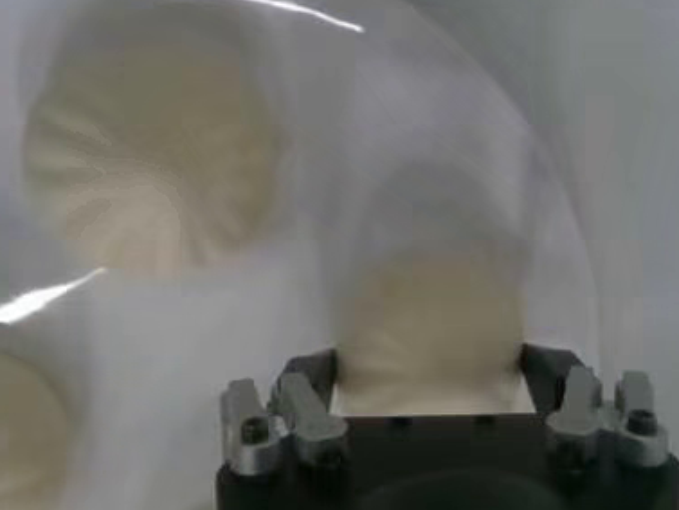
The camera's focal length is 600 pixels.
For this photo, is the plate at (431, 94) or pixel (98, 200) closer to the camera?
pixel (98, 200)
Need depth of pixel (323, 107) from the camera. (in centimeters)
22.8
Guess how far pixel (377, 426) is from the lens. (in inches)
6.6
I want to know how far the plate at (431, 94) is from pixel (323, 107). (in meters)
0.042
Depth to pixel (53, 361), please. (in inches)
9.1
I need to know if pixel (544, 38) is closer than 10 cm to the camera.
No.
